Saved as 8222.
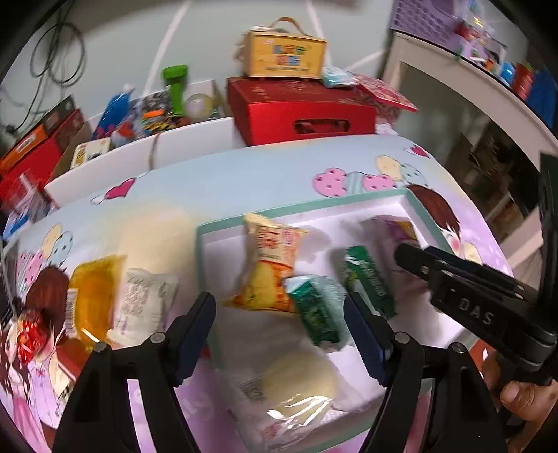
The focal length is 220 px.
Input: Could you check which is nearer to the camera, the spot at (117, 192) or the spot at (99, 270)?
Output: The spot at (99, 270)
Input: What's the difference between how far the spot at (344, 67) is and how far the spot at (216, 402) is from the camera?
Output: 39.6 centimetres
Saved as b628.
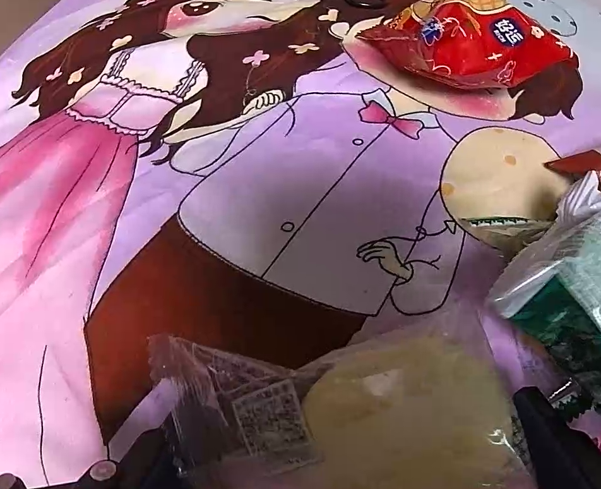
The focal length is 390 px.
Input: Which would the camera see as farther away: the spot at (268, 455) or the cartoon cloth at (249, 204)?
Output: The cartoon cloth at (249, 204)
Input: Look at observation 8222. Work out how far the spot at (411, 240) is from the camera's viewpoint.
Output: 20.1 centimetres
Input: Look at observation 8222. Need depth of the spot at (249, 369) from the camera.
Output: 16.0 centimetres
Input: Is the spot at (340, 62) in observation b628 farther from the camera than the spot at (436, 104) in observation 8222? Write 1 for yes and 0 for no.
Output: 0
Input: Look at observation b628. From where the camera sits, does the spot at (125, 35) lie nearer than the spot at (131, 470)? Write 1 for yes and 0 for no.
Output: 0
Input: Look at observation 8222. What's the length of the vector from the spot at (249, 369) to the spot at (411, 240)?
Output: 20.7 centimetres
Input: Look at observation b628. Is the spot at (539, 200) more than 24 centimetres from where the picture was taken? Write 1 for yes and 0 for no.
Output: 0
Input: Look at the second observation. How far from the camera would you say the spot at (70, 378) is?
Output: 11.5 centimetres
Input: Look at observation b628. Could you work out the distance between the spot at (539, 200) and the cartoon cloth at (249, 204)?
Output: 11.3 centimetres
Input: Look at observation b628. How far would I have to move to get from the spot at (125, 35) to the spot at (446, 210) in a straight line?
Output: 19.6 centimetres
